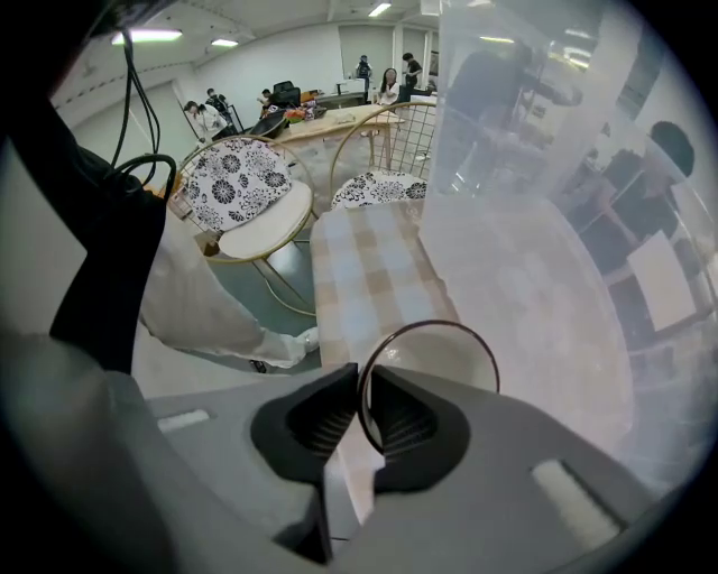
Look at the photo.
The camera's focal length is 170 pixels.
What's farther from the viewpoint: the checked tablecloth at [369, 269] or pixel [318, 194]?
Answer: pixel [318, 194]
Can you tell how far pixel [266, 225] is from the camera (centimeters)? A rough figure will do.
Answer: 55 centimeters
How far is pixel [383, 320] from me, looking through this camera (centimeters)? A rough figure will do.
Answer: 20 centimeters
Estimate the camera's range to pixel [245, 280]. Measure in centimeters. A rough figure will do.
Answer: 103 centimeters
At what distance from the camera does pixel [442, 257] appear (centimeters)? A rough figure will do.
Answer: 23 centimeters
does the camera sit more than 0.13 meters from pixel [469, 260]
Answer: yep
